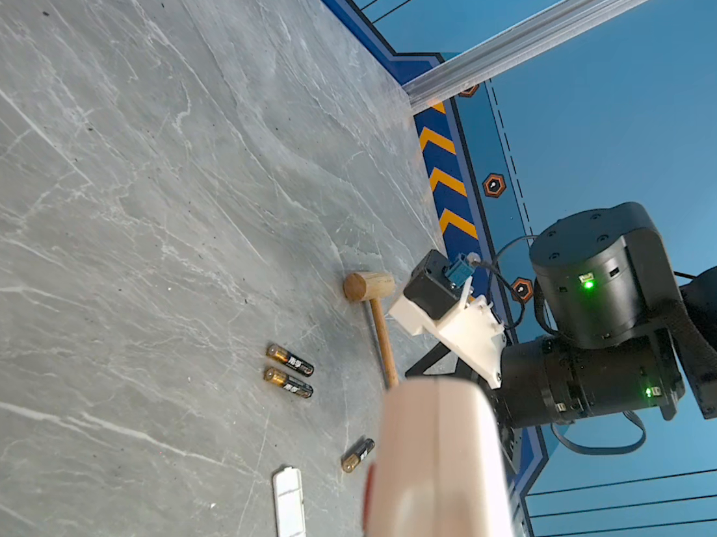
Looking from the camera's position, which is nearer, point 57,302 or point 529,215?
point 57,302

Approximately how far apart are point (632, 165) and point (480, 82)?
12.75 inches

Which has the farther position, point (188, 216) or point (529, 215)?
point (529, 215)

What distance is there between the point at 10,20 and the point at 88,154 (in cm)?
6.6

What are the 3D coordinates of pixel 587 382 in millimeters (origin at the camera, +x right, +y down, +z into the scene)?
(150, 70, 261)

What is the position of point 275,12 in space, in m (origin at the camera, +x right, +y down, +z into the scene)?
(-0.081, -0.250, 0.499)

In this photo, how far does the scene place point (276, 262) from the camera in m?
0.38

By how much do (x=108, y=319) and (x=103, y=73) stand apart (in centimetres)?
14.2

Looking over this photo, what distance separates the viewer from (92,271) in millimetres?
253

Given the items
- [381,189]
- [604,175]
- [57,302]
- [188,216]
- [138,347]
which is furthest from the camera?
[604,175]

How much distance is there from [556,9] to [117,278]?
0.81 m

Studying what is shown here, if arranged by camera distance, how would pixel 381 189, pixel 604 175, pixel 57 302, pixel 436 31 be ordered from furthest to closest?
pixel 436 31
pixel 604 175
pixel 381 189
pixel 57 302

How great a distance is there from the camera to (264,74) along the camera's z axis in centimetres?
44.6

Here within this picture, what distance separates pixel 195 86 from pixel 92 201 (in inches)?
5.41

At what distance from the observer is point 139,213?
0.29 metres

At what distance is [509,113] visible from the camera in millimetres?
818

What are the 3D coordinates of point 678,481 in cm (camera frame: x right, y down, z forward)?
(52.9, 32.9, 62.7)

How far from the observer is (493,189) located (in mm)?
825

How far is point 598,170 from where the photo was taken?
0.73 meters

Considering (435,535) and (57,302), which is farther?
(57,302)

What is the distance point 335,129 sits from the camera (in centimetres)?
54.0

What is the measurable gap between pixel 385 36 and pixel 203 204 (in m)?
0.56

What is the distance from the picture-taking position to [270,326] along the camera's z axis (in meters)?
0.35
